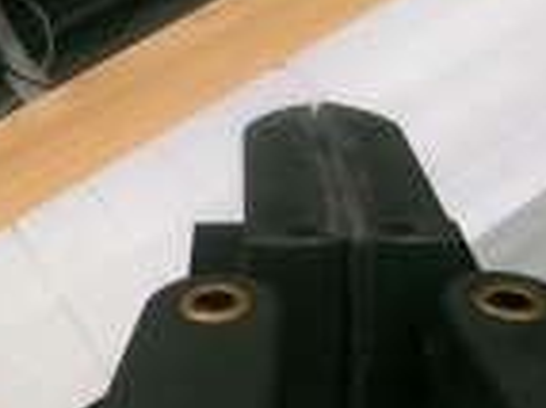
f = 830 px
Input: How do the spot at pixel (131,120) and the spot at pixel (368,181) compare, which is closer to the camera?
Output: The spot at pixel (368,181)
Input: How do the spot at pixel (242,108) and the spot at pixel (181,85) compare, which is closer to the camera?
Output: The spot at pixel (242,108)
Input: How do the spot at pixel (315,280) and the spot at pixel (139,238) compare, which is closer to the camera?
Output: The spot at pixel (315,280)
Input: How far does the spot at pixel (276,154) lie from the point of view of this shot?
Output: Around 11.2 centimetres
